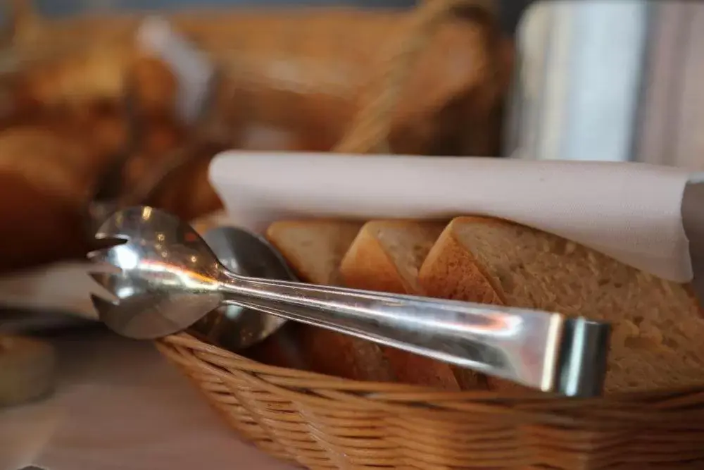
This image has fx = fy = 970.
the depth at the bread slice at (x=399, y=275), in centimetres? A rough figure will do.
~39 centimetres
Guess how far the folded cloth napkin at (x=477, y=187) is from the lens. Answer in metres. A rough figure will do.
~0.38 metres
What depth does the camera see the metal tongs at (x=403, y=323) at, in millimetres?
~326 millimetres
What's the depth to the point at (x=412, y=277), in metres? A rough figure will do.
~0.39 metres
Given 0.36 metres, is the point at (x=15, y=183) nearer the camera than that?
no
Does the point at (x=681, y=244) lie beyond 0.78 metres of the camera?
no
